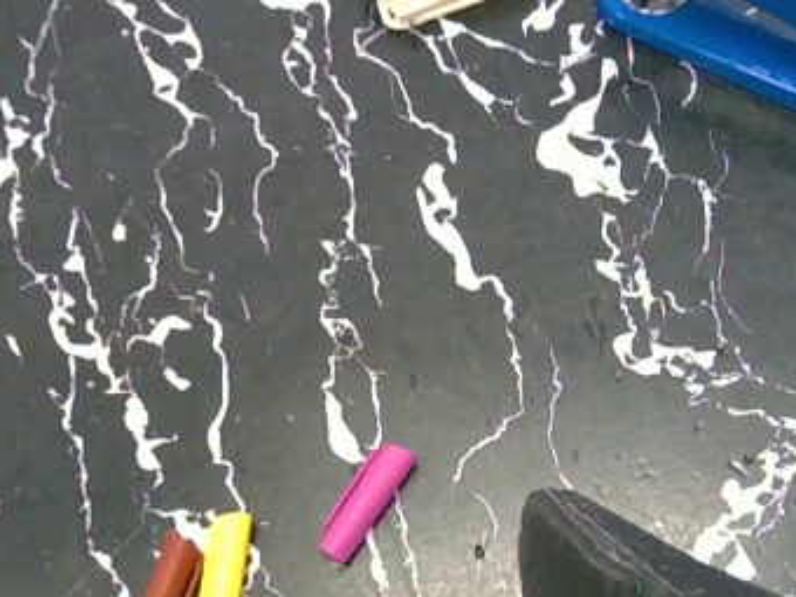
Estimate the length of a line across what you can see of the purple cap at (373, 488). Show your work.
Physical size ≈ 4.2 cm
Opposite edges: (328, 556), (401, 447)
Apparent size = sqrt((401 - 328)^2 + (556 - 447)^2) = 131 px
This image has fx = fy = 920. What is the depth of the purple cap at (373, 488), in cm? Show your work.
Depth = focal length * physical size / apparent size = 920 * 4.2 / 131 = 29.5 cm
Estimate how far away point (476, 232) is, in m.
0.324
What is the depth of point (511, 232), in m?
0.322
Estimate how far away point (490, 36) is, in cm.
34.9
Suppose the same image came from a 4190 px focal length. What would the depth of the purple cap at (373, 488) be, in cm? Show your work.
Depth = focal length * physical size / apparent size = 4190 * 4.2 / 131 = 134.3 cm
